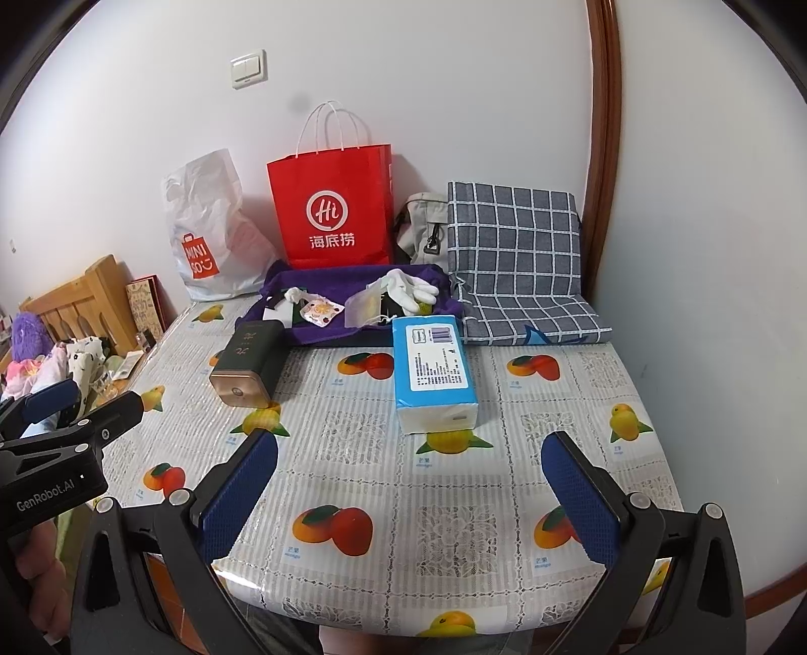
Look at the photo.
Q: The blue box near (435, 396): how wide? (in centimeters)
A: Approximately 8.7 cm.
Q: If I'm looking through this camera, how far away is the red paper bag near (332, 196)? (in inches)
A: Looks like 21.0 in.
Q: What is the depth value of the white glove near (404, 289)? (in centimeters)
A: I'd say 47.9 cm.
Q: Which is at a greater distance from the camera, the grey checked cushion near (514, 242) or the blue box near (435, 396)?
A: The grey checked cushion, by depth.
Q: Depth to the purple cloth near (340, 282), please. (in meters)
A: 0.618 m.
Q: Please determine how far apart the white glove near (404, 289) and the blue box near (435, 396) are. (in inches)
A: I get 8.2 in.
